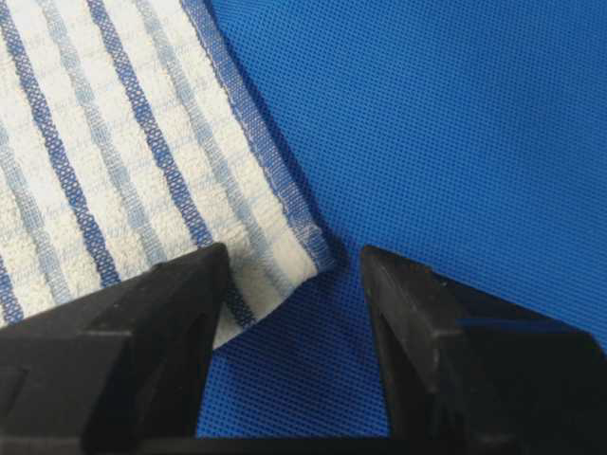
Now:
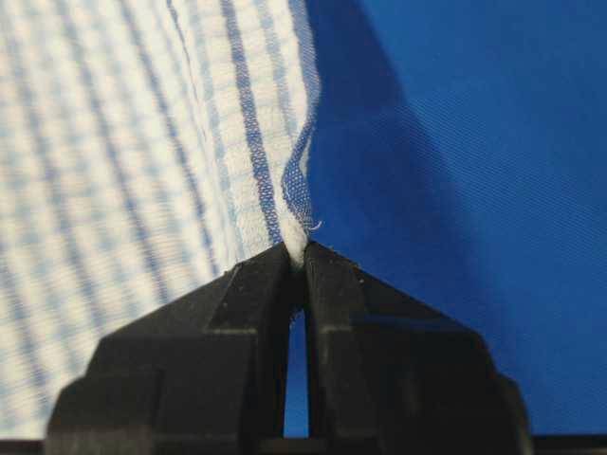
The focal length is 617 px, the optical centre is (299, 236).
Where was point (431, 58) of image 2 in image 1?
out of view
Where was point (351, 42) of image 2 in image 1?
out of view
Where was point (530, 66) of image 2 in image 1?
out of view
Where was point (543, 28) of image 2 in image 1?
out of view
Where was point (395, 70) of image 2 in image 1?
out of view
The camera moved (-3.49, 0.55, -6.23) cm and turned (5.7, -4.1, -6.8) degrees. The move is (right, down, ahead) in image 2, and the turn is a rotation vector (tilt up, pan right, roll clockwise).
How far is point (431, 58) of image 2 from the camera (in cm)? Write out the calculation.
In image 1: out of view, so can't triangulate
Depth ≈ 27.1 cm
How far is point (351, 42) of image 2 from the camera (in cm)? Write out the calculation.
In image 1: out of view, so can't triangulate
Depth ≈ 27.1 cm
